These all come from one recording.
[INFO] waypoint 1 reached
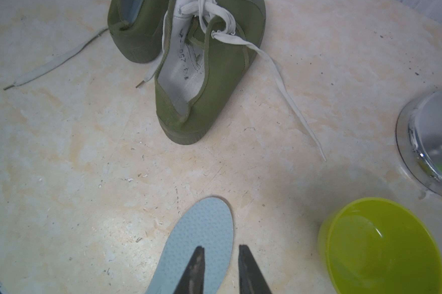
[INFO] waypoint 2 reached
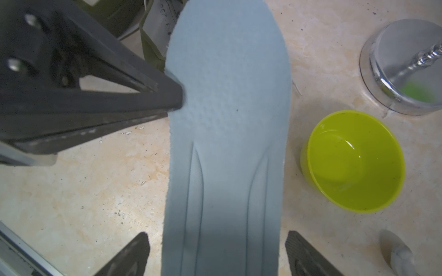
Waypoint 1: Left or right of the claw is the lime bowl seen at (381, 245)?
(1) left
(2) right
(2)
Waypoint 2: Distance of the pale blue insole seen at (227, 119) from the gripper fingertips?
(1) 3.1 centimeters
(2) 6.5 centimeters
(2)
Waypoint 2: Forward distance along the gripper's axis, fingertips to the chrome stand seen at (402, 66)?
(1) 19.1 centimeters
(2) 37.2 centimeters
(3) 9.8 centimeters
(1)
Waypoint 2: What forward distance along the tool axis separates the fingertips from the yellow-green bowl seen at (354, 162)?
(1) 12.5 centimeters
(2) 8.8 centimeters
(1)
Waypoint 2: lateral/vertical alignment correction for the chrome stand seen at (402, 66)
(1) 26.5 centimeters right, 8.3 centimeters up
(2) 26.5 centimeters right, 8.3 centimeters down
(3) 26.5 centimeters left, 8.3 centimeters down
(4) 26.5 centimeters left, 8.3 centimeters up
(1)
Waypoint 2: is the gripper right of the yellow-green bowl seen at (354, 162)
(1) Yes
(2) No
(2)
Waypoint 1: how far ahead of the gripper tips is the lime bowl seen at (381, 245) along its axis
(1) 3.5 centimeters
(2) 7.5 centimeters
(2)
